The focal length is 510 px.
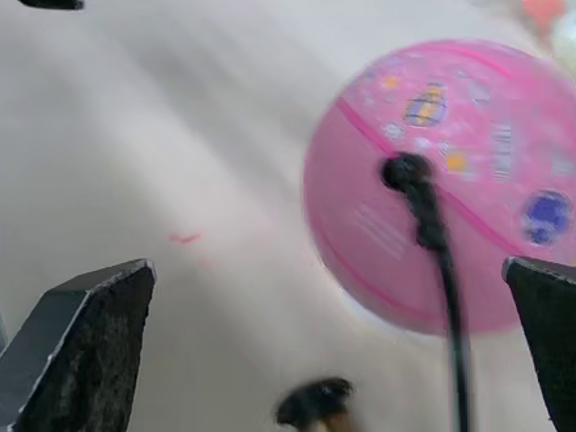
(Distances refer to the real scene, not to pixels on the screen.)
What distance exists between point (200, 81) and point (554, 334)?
1.518ft

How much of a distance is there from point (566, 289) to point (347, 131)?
210 mm

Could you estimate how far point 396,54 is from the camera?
294 mm

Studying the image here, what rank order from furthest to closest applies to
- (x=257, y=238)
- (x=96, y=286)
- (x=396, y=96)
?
(x=257, y=238) > (x=396, y=96) > (x=96, y=286)

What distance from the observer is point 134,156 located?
0.43m

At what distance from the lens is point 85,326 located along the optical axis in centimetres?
6.9

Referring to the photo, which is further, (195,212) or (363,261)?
(195,212)

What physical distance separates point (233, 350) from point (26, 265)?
15.9cm

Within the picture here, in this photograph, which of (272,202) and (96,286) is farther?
(272,202)

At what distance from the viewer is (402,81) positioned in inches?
10.93

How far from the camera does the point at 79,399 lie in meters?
0.07

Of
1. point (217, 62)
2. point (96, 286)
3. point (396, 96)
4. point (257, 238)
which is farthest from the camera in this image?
point (217, 62)

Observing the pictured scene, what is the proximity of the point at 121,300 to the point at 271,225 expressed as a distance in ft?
1.01

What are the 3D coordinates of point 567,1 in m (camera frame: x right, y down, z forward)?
(0.310, -0.237, 0.578)

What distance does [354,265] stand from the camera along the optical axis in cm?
28.3

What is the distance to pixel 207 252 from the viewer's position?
371 mm

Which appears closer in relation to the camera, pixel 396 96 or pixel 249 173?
pixel 396 96

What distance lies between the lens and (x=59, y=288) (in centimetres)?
7.4

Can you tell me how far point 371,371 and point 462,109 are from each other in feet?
0.55

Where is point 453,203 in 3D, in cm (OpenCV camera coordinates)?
(8.0, -0.6, 24.8)

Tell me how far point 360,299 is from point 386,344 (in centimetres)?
5.5

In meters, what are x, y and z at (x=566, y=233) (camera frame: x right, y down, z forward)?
(0.140, 0.009, 0.258)

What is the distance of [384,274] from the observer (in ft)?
0.89
